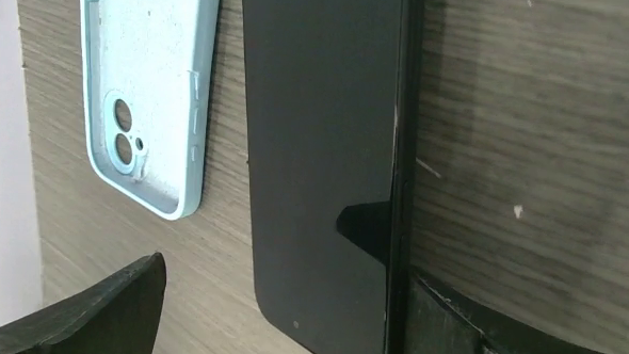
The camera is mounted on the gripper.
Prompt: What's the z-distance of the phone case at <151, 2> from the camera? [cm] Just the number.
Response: 19.0

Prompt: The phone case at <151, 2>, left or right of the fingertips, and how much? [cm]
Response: left 5.3

